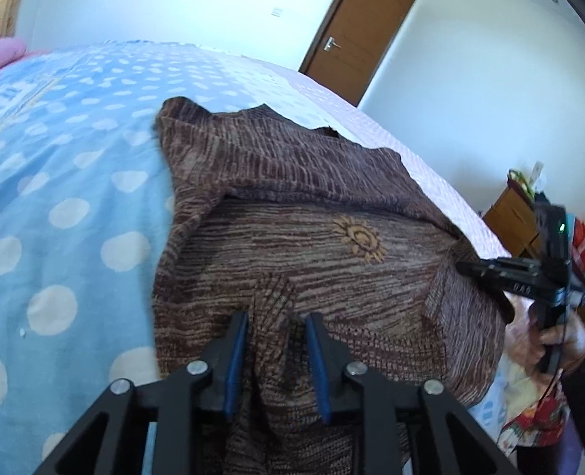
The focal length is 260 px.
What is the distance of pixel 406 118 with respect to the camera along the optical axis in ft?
7.279

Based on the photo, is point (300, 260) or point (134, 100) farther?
point (134, 100)

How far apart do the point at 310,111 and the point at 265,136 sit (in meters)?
0.288

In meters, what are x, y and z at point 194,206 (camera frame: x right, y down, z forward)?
(-0.058, -0.019, 0.145)

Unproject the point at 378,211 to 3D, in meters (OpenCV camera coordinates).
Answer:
(0.091, -0.029, 0.264)

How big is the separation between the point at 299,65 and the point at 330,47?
36.0cm

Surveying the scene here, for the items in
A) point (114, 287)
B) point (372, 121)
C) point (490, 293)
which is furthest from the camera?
point (372, 121)

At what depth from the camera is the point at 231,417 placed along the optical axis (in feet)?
0.191

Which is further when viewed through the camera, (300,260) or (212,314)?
(300,260)

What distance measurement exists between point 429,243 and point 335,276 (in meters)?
0.178

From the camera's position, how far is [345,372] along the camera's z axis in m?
0.074

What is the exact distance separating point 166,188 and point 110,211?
4.7 cm

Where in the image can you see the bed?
(51, 203)

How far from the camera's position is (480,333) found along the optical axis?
0.201 m

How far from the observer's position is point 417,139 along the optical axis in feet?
7.058

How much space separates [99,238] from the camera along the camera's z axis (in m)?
0.118

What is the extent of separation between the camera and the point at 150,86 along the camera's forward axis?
0.329m

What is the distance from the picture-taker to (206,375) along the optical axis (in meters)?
0.067
